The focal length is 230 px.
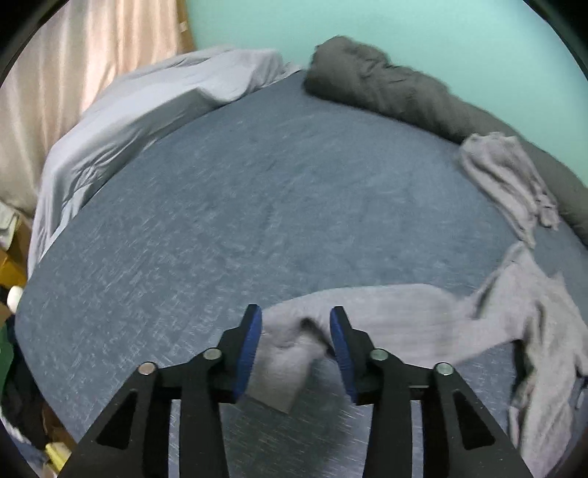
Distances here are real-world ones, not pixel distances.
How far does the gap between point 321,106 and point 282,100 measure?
11.1 cm

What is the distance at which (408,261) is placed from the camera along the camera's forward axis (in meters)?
0.254

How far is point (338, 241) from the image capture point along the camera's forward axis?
266 millimetres

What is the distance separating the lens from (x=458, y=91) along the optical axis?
59.3cm

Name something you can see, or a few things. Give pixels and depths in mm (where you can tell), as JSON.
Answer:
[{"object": "rolled dark duvet", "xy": [386, 88], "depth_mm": 520}, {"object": "curtain", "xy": [74, 74]}, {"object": "pale sheet", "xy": [146, 110], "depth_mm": 352}, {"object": "blue bed cover", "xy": [257, 205], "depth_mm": 290}]

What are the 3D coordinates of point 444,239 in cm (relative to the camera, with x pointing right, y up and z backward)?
(22.0, 1.6, -28.1)

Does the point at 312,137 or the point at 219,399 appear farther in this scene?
the point at 312,137

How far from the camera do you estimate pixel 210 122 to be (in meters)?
0.436

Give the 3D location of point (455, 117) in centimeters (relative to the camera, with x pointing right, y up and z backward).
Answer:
(50.1, 41.4, -48.2)

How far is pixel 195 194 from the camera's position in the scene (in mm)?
295

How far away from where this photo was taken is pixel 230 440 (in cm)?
13.9

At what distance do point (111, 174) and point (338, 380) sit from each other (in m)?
0.520

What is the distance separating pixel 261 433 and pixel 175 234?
239 mm

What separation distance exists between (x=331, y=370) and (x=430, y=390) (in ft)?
0.447

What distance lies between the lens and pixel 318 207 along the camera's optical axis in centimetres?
29.6

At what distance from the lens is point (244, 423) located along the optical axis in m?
0.151

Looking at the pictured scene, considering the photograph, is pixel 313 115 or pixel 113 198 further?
pixel 313 115

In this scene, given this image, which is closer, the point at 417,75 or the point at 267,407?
the point at 267,407
